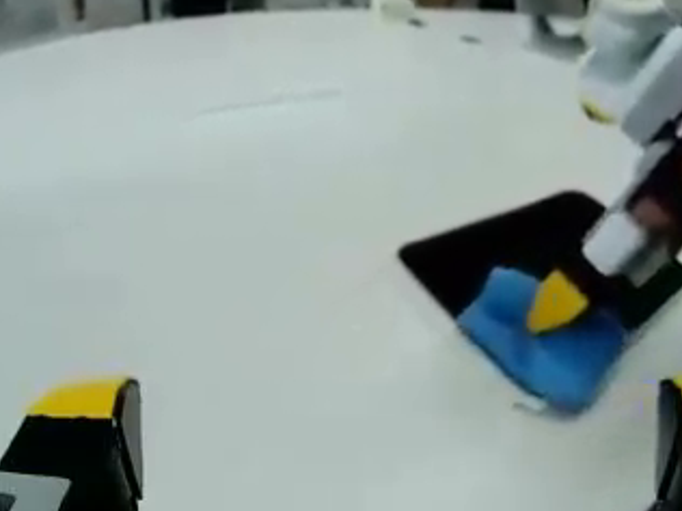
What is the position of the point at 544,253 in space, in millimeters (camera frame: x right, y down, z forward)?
(164, 2, 345)

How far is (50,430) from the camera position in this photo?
82 mm

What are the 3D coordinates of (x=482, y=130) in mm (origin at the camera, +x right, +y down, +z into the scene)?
(178, -155, 541)

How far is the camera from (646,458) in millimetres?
205

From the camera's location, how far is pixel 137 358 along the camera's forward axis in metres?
0.258

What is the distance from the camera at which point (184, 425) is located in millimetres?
228

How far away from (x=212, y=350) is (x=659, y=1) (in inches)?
12.58

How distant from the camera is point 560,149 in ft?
1.670

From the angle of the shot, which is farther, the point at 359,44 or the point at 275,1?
the point at 275,1

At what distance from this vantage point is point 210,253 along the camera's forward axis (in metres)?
0.339

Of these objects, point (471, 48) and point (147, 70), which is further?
point (471, 48)

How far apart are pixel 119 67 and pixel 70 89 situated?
11.5cm

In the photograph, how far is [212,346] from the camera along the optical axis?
0.893 ft

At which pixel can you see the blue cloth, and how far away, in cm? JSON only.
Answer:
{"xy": [529, 343], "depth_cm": 25.0}

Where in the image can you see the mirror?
[519, 249]

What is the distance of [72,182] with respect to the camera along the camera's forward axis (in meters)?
0.402

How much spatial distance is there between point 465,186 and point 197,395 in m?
0.311

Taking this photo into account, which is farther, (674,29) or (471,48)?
(471,48)

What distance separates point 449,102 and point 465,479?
1.731 feet
